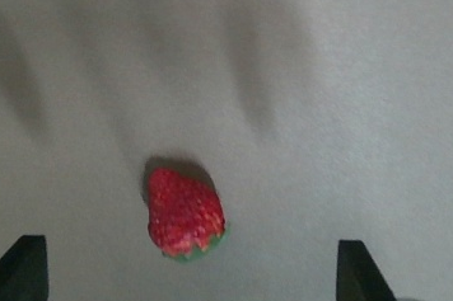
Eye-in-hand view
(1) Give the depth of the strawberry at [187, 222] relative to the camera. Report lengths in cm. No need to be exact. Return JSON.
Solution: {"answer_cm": 19}
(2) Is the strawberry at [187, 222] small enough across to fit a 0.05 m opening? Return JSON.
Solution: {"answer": true}
